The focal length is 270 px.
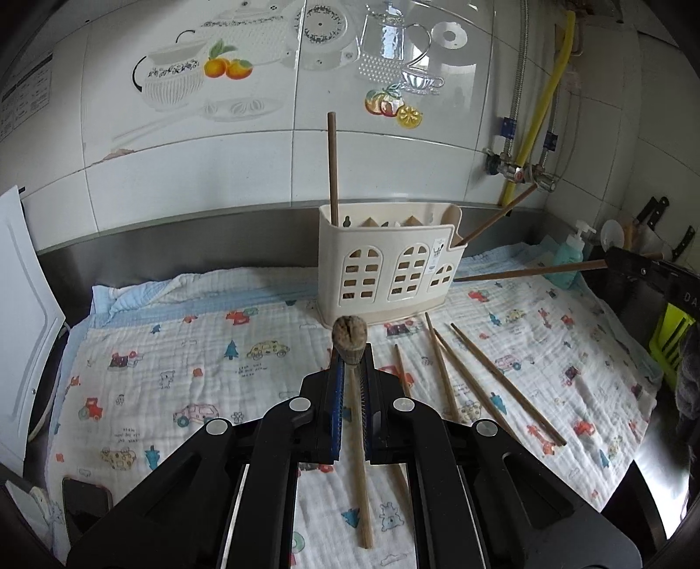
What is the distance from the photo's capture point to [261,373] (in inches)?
10.61

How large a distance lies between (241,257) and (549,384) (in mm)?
477

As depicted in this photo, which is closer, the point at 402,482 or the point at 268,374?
the point at 402,482

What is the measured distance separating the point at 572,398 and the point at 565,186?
21.34 inches

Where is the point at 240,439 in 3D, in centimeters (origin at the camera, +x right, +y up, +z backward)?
(-3.1, -4.3, -6.1)

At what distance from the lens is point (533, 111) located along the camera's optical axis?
1.309 ft

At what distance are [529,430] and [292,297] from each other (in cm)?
35.6

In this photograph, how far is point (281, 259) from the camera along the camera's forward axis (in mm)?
398

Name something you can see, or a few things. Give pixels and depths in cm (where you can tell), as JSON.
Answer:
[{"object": "dark phone", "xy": [85, 499]}, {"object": "cream utensil holder", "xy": [390, 267], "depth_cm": 30.1}, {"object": "chopstick", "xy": [361, 460]}]

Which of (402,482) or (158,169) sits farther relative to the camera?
(158,169)

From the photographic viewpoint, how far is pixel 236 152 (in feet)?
1.015

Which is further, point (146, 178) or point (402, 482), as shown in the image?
point (146, 178)

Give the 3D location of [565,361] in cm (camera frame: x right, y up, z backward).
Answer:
(33.0, -12.2, -30.9)

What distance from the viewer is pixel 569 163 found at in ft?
1.554

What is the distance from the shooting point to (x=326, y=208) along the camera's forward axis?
290 millimetres

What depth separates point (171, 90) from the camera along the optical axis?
0.219 metres

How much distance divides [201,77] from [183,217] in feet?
0.647

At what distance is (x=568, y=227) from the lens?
1.692 feet
